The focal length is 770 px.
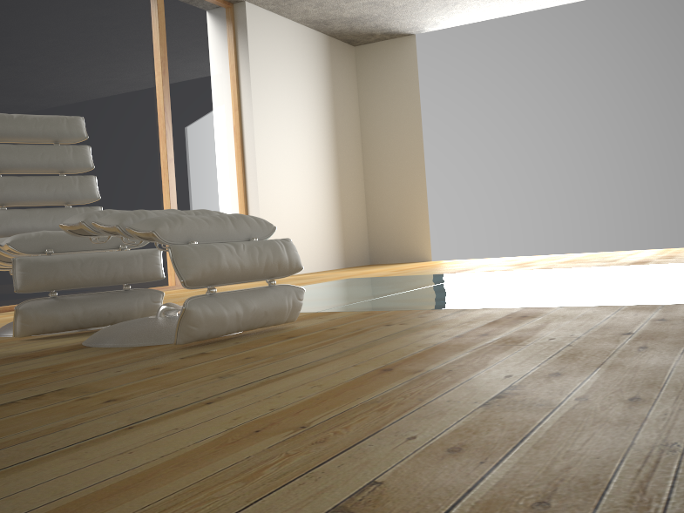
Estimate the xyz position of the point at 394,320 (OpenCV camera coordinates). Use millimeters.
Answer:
(175, 214, 2587)

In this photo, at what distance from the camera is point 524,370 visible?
1.52m

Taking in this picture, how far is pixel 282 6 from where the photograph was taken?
22.8ft

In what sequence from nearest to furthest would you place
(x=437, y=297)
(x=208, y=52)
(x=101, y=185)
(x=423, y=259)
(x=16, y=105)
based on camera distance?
(x=437, y=297), (x=16, y=105), (x=101, y=185), (x=208, y=52), (x=423, y=259)

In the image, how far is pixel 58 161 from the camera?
3.53 meters

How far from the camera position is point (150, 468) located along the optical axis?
3.34 ft

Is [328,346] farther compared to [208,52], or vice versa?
[208,52]

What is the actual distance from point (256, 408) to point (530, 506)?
2.16ft

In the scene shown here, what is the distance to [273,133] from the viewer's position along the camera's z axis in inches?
275

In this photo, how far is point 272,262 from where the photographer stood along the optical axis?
8.18 ft

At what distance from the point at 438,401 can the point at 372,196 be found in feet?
24.0

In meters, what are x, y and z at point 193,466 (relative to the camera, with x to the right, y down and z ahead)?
(-0.19, 0.27, 1.01)

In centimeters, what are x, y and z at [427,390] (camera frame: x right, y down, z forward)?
(15, 24, 139)

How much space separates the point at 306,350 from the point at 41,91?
12.0 ft

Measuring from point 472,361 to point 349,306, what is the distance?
65.2 inches

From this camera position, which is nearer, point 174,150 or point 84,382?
point 84,382

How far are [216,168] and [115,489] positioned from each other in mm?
5688

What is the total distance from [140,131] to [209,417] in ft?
15.5

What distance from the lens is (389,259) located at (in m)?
8.49

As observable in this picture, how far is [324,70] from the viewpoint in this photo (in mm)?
7916

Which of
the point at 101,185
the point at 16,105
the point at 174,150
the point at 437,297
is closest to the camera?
the point at 437,297

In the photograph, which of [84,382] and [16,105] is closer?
[84,382]

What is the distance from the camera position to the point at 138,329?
2.46 metres
